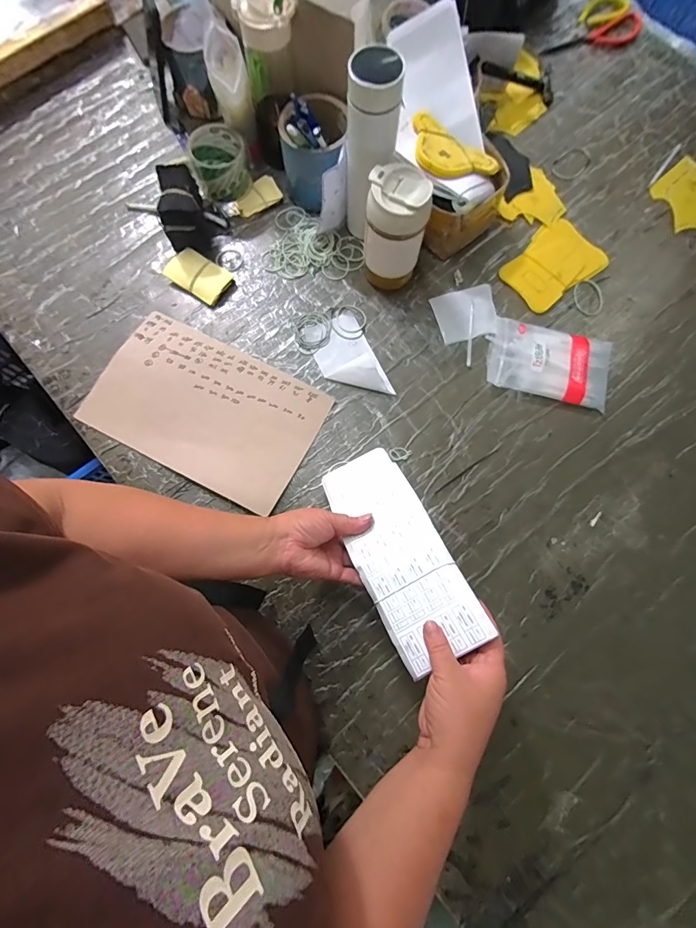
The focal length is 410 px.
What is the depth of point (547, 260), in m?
0.653
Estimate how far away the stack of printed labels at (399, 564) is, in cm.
45.1
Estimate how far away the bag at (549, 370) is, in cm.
61.2
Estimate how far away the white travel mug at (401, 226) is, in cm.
57.6
